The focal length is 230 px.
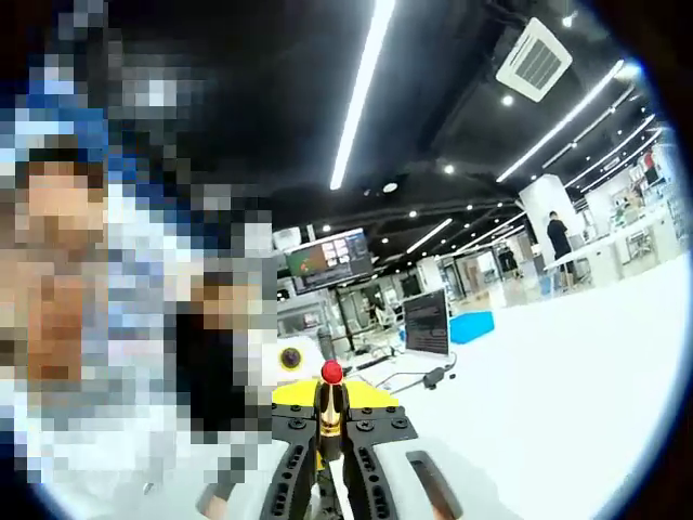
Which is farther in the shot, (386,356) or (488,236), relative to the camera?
(488,236)

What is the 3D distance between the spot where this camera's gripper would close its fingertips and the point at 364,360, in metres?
1.111

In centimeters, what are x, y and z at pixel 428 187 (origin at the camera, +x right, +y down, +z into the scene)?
(157.8, -143.6, 351.7)

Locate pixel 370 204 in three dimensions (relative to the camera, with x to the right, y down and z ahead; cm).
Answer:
(57.5, -112.2, 366.8)

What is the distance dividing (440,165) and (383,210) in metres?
1.301

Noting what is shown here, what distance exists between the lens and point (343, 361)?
1254 millimetres

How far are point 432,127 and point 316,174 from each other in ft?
5.298

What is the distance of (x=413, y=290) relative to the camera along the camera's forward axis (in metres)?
4.999

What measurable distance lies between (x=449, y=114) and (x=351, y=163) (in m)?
1.441

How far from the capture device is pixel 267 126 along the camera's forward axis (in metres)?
1.853

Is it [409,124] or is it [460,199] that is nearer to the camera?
[409,124]

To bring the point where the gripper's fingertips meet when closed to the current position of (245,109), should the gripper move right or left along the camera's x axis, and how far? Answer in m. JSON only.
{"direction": "left", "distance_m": 0.842}

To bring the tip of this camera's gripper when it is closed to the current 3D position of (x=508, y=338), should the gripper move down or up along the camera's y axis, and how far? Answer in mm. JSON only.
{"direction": "down", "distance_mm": 185}

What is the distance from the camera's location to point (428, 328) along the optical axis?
2.549ft

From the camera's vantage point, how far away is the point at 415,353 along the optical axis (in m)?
0.849

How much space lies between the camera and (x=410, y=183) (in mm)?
3321

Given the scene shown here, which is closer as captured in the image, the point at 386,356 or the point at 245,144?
the point at 386,356

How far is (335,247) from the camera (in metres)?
1.686

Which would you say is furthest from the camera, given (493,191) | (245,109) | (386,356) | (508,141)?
(493,191)

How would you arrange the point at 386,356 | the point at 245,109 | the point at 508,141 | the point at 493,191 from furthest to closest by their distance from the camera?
the point at 493,191 > the point at 508,141 > the point at 245,109 > the point at 386,356

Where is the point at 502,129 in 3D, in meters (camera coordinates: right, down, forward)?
(2.461, -2.100, 2.204)

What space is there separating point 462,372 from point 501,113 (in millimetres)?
3326

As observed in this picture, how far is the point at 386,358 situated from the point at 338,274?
2.596 ft

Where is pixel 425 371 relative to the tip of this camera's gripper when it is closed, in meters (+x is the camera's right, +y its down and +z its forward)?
(0.283, 0.275, 0.541)

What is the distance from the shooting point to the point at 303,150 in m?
2.280

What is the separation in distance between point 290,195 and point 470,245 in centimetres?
455.9

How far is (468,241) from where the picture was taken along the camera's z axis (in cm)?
514.0
